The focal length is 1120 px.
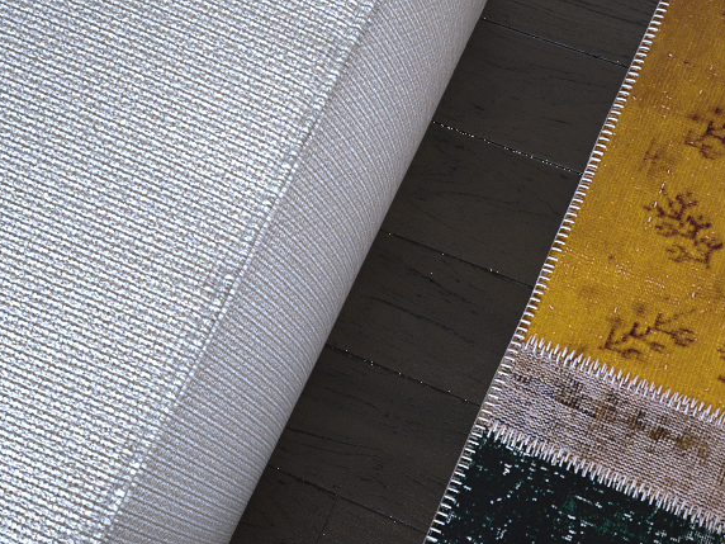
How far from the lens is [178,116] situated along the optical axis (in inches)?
38.4

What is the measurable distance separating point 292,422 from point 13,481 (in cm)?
40

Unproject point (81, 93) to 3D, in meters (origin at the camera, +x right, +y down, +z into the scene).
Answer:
(-0.24, -0.15, 0.98)

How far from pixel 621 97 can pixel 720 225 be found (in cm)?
20

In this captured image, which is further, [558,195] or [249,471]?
[558,195]

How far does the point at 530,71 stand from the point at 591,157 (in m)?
0.14

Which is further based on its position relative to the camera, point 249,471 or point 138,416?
point 249,471

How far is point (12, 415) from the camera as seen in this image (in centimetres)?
91

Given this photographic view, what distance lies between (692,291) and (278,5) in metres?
0.55

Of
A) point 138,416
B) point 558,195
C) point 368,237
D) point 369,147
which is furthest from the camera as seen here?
point 558,195

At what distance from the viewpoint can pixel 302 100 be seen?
3.24 feet

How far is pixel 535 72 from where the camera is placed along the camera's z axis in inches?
53.4

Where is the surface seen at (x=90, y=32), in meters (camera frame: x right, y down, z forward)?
(-0.23, -0.20, 1.00)

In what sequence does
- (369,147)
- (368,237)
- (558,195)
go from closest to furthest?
(369,147)
(368,237)
(558,195)

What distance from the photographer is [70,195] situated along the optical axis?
956 millimetres

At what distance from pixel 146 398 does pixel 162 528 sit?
0.43ft

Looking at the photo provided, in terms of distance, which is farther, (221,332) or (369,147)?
(369,147)

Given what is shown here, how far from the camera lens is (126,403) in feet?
2.99

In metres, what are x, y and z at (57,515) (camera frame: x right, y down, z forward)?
(-0.24, 0.19, 0.89)

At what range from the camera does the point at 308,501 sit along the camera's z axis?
1215 mm

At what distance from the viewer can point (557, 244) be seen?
1.27 m

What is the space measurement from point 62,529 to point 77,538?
0.01m

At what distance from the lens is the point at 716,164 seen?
1270 millimetres
